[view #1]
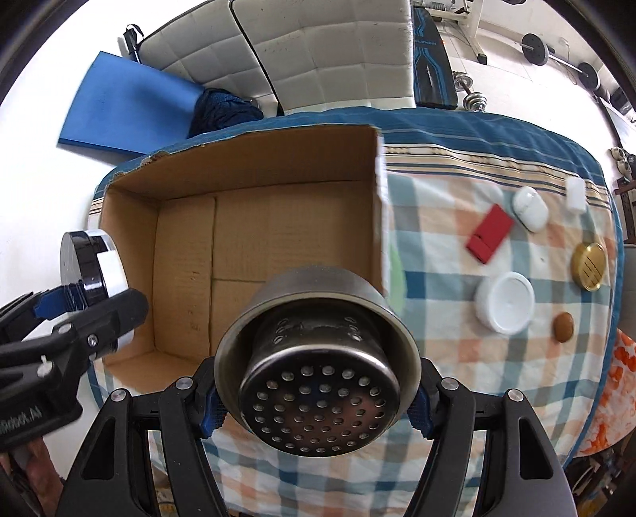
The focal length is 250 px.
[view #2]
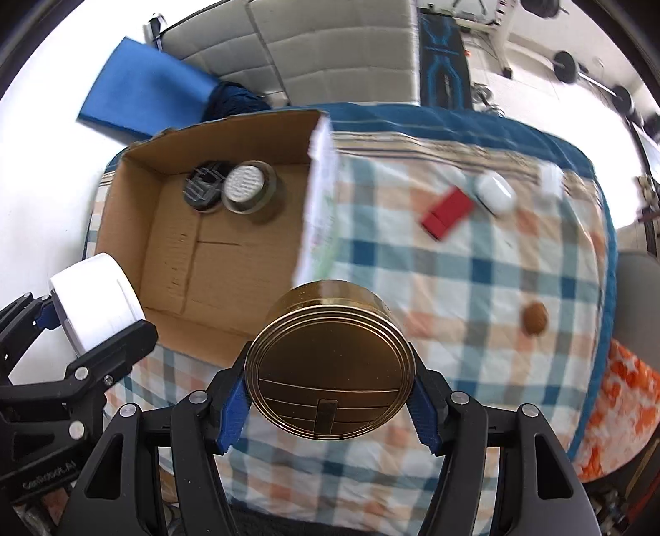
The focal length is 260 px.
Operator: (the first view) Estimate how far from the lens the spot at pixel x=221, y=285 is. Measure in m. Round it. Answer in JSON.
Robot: {"result_m": 0.30}
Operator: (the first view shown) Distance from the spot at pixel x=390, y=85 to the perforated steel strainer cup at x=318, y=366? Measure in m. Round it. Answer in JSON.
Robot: {"result_m": 0.73}
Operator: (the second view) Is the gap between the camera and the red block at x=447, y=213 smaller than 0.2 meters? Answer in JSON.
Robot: {"result": false}
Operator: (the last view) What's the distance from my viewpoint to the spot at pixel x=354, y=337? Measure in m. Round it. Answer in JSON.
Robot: {"result_m": 0.08}
